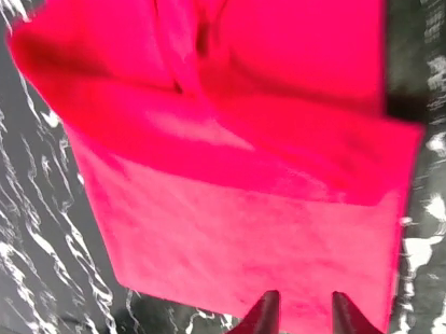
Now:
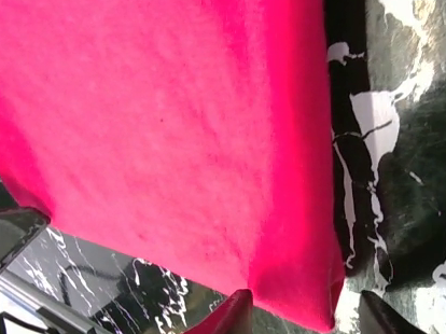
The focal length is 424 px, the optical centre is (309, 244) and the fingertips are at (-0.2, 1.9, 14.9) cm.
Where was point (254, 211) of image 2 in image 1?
[344, 290]
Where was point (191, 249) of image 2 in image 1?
[285, 309]
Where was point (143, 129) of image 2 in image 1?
[272, 241]
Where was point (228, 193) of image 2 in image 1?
[327, 279]
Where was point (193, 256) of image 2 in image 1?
[286, 314]
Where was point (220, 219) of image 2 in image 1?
[316, 293]
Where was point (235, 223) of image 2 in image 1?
[327, 296]
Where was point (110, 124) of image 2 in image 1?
[246, 235]
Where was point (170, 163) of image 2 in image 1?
[287, 260]
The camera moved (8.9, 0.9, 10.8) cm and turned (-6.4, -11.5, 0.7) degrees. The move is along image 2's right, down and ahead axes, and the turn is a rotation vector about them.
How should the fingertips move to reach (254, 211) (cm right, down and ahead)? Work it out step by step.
In image 1: (344, 290)
Lens distortion: small
With the camera's turn undone = (344, 290) rotated by (6.4, 11.5, -0.7) degrees = (432, 242)
Shift in x = 432 - 254 = 178 px
Pixels from centre = 432 - 309 = 123 px
Depth = (focal length × move right - pixels from centre × move ahead) / shift = (424 × 8.9 - 123 × 10.8) / 178 = (3773.6 - 1328.4) / 178 = 2445.2 / 178 = 13.7 cm
Right of the camera = (x - centre x) × depth / focal length = (254 - 309) × 13.7 / 424 = -1.8 cm
Down from the camera = (y - centre y) × depth / focal length = (211 - 244) × 13.7 / 424 = -1.1 cm
Offset = (right, down, depth) - fingertips = (-1.8, -1.1, 13.7) - (-0.2, 1.9, 14.9) = (-1.6, -3.0, -1.2) cm
If I closed now, would that point be between the fingertips? no
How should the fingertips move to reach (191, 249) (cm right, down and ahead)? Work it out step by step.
In image 1: (285, 309)
Lens distortion: small
With the camera's turn undone = (285, 309) rotated by (6.4, 11.5, -0.7) degrees = (371, 261)
Shift in x = 371 - 191 = 180 px
Pixels from centre = 371 - 309 = 62 px
Depth = (focal length × move right - pixels from centre × move ahead) / shift = (424 × 8.9 - 62 × 10.8) / 180 = (3773.6 - 669.6) / 180 = 3104 / 180 = 17.2 cm
Right of the camera = (x - centre x) × depth / focal length = (191 - 309) × 17.2 / 424 = -4.8 cm
Down from the camera = (y - centre y) × depth / focal length = (249 - 244) × 17.2 / 424 = 0.2 cm
Offset = (right, down, depth) - fingertips = (-4.8, 0.2, 17.2) - (-0.2, 1.9, 14.9) = (-4.6, -1.7, 2.3) cm
If I closed now, would that point be between the fingertips? no
